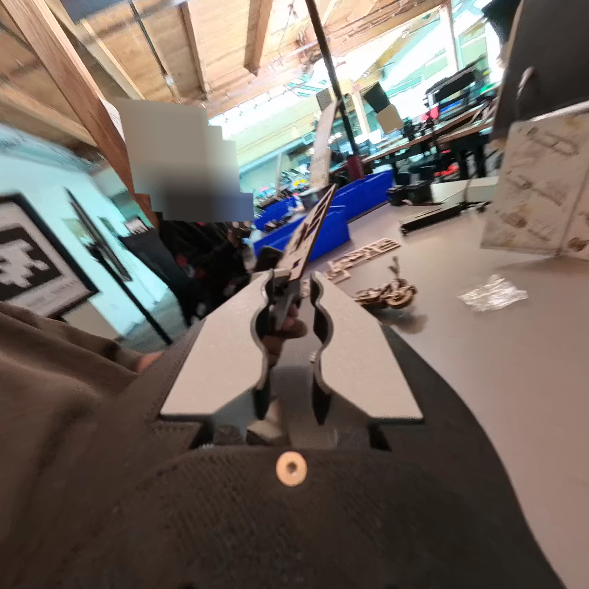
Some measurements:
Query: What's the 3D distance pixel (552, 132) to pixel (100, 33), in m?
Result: 4.15 meters
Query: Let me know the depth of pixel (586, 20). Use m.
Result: 0.31 meters
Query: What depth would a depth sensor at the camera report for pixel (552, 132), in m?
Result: 0.32 meters
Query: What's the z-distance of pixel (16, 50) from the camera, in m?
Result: 2.77 meters
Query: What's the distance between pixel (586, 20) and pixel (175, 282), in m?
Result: 1.46 meters
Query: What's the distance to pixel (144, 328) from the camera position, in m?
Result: 3.85 meters
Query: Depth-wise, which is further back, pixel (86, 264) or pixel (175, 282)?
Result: pixel (86, 264)
